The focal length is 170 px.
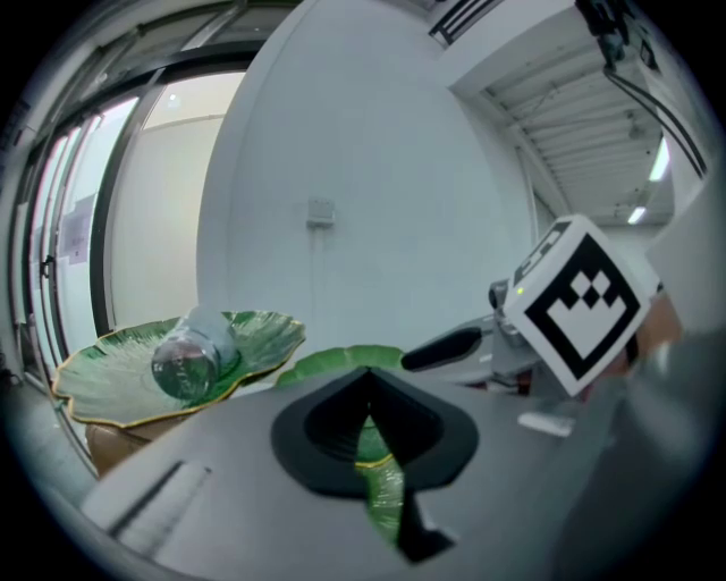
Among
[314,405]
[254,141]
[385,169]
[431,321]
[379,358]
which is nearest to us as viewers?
[314,405]

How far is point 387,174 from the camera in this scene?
23.08 inches

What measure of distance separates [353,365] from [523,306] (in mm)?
238

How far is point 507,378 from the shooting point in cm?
7.3

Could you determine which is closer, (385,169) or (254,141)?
(254,141)

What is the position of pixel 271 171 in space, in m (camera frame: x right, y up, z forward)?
(-0.288, 0.347, 0.434)

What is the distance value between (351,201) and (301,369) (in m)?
0.52

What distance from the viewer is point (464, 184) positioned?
76.4 cm

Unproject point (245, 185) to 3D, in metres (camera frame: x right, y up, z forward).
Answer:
(-0.357, 0.295, 0.408)

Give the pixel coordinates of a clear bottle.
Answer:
(186,361)

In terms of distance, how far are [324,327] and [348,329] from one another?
0.270ft

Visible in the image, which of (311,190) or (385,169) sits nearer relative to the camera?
(311,190)

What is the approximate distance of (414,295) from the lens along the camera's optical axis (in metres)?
0.67

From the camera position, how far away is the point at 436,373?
111 mm

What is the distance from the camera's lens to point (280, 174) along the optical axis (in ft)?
1.47

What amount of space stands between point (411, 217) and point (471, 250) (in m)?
0.41

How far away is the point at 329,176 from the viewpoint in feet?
1.66

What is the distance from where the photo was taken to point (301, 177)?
47.3cm
